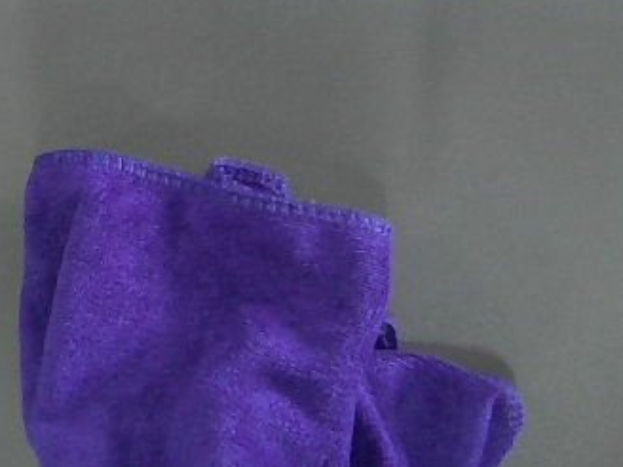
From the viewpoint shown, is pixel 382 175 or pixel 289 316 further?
pixel 382 175

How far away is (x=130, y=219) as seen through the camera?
0.273 metres

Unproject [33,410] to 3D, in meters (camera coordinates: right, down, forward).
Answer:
(-0.088, 0.056, 0.272)

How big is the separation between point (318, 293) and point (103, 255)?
0.067 m

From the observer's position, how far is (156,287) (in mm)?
278

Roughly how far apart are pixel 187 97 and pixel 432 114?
80 mm

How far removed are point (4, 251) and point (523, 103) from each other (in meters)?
0.182

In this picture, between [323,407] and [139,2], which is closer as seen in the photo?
[323,407]

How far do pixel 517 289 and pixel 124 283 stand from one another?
0.128 meters

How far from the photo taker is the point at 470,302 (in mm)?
298

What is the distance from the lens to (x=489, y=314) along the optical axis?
29.9cm

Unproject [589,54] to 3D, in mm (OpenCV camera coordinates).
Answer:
(86, -56, 283)

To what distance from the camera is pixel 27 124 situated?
293mm

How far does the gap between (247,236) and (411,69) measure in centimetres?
7.5

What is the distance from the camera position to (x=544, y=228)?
293mm

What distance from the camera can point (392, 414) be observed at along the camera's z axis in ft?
0.976

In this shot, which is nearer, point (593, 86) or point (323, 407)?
point (323, 407)

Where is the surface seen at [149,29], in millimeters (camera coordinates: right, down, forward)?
(-54, -68, 286)

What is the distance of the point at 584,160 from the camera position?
289mm

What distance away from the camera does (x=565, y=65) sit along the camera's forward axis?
284mm

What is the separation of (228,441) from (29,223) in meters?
0.098
